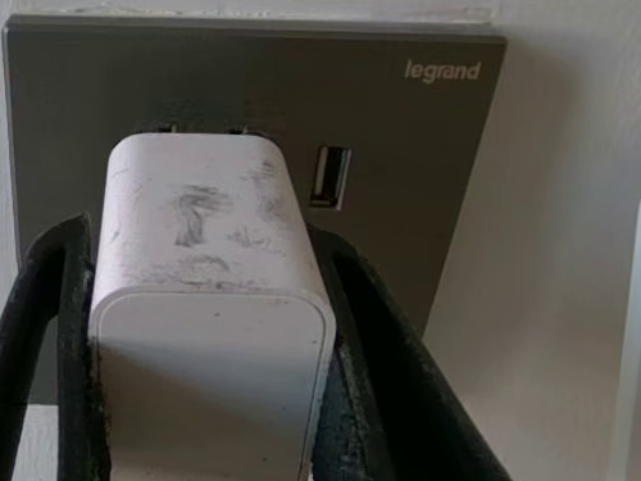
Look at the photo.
Judging by eye, the spot at pixel (340, 86) is sixteen centimetres from the camera.
Judging by eye, the spot at pixel (594, 130) is eighteen centimetres from the camera.
Judging by eye, the spot at pixel (183, 22) is fifteen centimetres from the camera.
